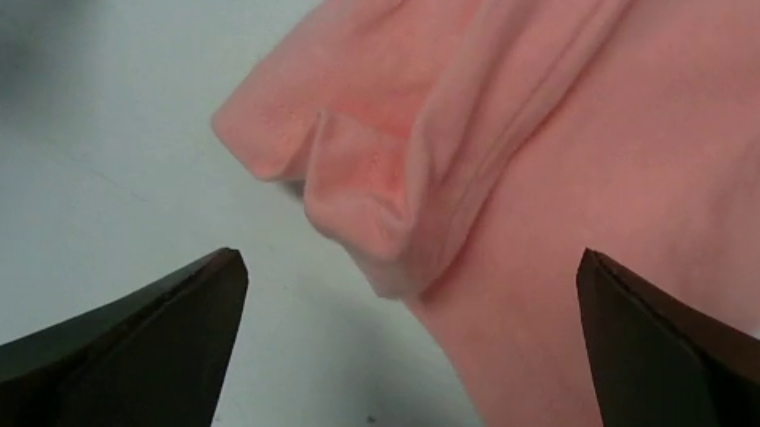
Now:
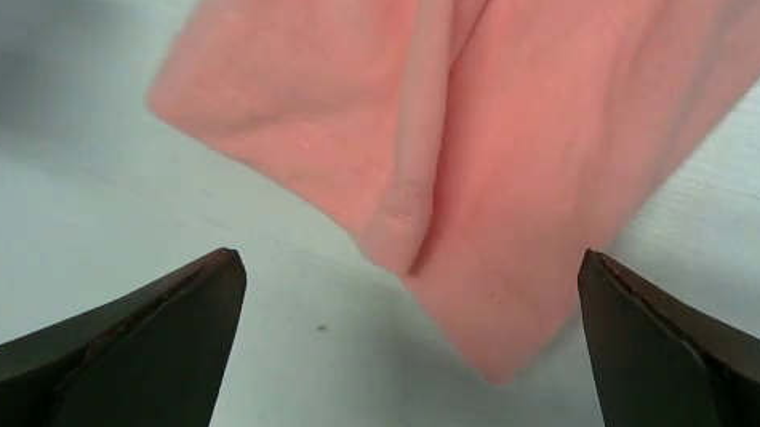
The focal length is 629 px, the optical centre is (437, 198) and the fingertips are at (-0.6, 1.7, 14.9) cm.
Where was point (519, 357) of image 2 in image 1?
out of view
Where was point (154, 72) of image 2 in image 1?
[227, 96]
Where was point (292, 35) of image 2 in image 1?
[374, 81]
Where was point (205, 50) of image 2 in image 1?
[283, 82]
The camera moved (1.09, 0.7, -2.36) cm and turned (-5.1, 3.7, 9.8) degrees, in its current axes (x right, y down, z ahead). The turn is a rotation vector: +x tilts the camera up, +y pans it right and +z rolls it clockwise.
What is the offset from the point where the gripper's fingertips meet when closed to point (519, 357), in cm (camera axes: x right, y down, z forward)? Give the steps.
In image 1: out of view, so can't triangulate
Estimated depth ≈ 20.1 cm
Right of the camera = (x − centre x) × depth ÷ focal length = (519 − 437) × 20.1 ÷ 629 = 2.6 cm
Down from the camera = (y − centre y) × depth ÷ focal length = (357 − 198) × 20.1 ÷ 629 = 5.1 cm
From the fingertips = (right, down, depth) − fingertips = (2.6, 5.1, 20.1) − (-0.6, 1.7, 14.9) = (3.2, 3.4, 5.2) cm
Between the fingers? no
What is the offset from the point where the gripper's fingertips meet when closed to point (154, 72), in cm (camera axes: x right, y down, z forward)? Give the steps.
In image 1: (227, 96)
Lens distortion: small
With the camera's turn undone = (227, 96) rotated by (5.1, -3.7, -9.8) degrees = (157, 77)
Parallax in y = 77 − 72 = 5 px, too small to triangulate
Estimated depth ≈ 23.3 cm
Right of the camera = (x − centre x) × depth ÷ focal length = (154 − 437) × 23.3 ÷ 629 = -10.5 cm
Down from the camera = (y − centre y) × depth ÷ focal length = (72 − 198) × 23.3 ÷ 629 = -4.7 cm
From the fingertips = (right, down, depth) − fingertips = (-10.5, -4.7, 23.3) − (-0.6, 1.7, 14.9) = (-9.9, -6.4, 8.4) cm
Between the fingers? no
